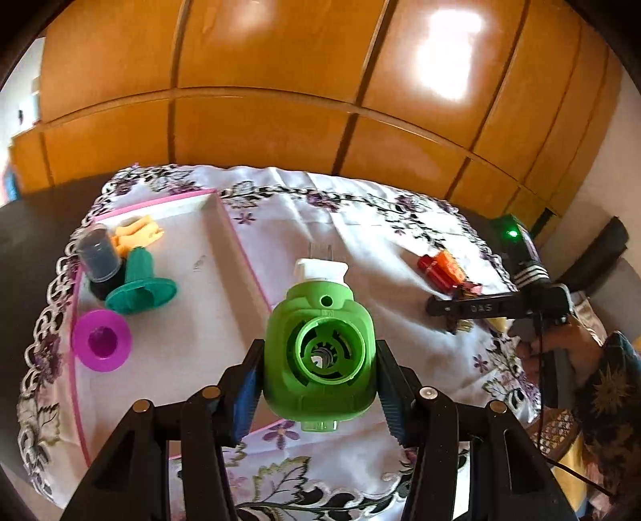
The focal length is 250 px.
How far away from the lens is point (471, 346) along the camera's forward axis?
278mm

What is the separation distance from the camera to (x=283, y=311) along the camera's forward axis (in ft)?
0.325

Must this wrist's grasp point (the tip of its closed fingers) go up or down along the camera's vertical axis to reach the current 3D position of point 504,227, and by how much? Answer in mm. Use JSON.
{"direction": "up", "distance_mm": 87}

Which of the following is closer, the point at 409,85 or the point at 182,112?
the point at 182,112

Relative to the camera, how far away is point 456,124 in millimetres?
490

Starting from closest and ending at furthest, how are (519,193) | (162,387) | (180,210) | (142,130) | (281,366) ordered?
(281,366), (162,387), (180,210), (142,130), (519,193)

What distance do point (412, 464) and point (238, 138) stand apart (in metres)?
0.593

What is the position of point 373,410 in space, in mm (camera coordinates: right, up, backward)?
(49, -117, -194)

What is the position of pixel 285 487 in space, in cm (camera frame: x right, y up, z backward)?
(-2.5, -15.5, -13.5)

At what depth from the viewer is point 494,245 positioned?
540mm

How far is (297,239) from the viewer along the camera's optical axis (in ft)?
1.075

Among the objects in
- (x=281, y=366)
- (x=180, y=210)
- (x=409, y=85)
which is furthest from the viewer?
(x=409, y=85)

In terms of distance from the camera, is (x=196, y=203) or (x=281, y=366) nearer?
(x=281, y=366)

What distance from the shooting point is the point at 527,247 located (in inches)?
6.62

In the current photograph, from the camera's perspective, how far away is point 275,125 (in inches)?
17.15

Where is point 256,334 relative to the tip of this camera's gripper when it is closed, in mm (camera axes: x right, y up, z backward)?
(-56, -15, -86)

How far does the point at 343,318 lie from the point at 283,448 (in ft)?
0.440

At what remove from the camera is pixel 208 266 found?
0.254m

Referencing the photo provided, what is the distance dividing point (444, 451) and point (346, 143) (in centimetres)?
58.0

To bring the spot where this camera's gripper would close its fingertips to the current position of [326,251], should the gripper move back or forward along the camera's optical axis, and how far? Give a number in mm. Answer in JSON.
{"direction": "forward", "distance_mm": 33}

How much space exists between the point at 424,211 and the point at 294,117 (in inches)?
14.01

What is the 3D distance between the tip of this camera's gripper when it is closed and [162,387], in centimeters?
14.2

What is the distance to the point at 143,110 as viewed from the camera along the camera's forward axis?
31.2 cm

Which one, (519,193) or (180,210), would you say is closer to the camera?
(180,210)

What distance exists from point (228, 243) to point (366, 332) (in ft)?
0.750

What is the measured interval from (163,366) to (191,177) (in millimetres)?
344

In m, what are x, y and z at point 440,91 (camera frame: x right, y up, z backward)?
(0.296, 0.459, -0.415)
